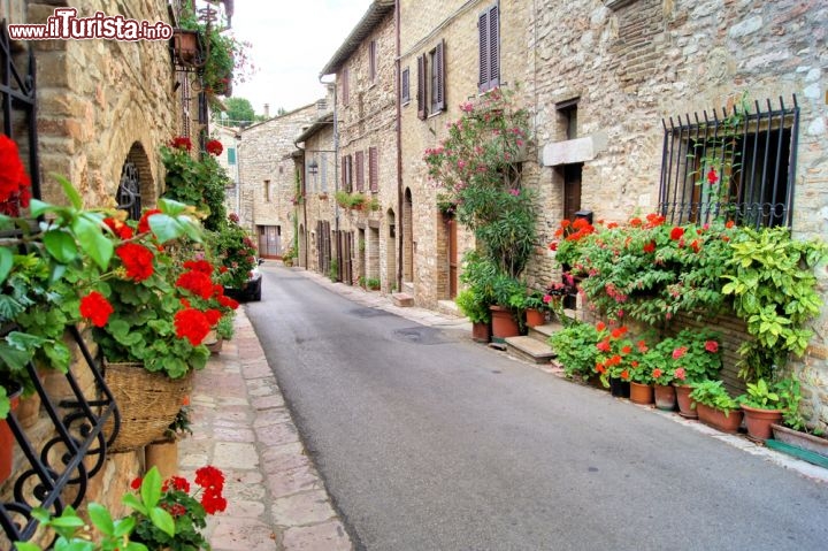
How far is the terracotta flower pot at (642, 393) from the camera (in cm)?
667.2
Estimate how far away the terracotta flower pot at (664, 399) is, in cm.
645.3
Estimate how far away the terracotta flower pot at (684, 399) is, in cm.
620.7
